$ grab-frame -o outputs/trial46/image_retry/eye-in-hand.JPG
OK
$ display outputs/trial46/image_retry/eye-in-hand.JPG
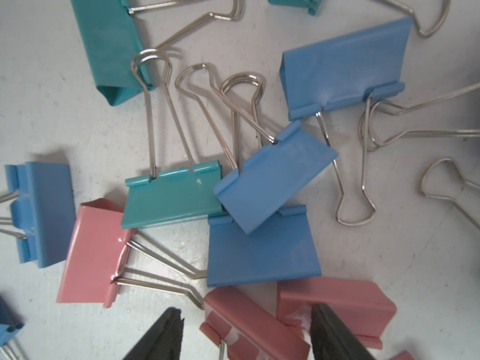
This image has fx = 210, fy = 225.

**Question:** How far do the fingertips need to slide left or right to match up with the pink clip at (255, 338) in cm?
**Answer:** 0.6 cm right

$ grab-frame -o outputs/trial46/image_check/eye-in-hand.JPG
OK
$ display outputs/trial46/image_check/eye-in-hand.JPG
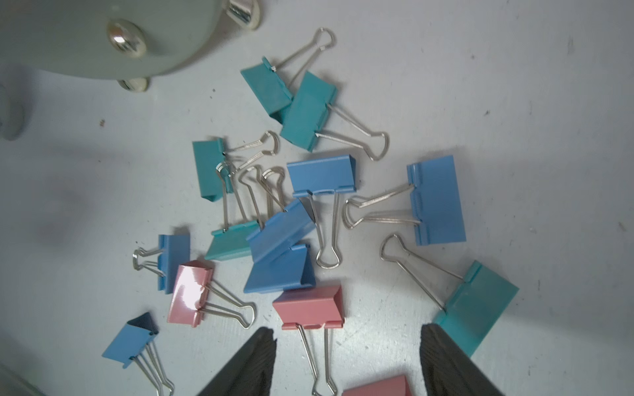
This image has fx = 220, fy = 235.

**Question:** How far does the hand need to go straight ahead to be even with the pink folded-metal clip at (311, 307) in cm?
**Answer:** 4.6 cm

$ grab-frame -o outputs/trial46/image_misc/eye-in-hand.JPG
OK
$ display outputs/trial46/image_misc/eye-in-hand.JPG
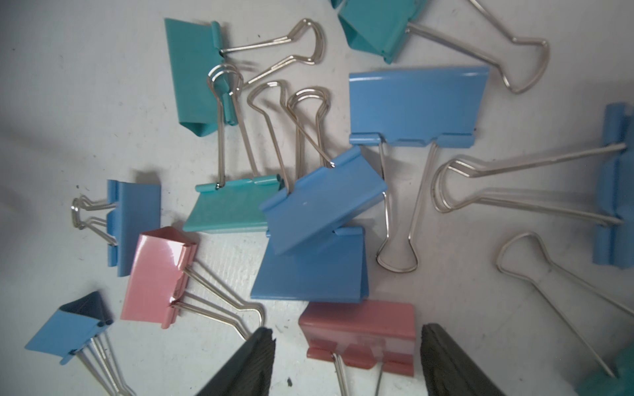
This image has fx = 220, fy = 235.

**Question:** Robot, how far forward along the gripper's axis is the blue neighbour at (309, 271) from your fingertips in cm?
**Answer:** 1.1 cm

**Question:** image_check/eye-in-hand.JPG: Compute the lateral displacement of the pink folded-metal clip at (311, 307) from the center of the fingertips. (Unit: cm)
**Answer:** 1.9 cm left

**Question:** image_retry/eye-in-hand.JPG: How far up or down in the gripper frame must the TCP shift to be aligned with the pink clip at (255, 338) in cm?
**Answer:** 0.4 cm down

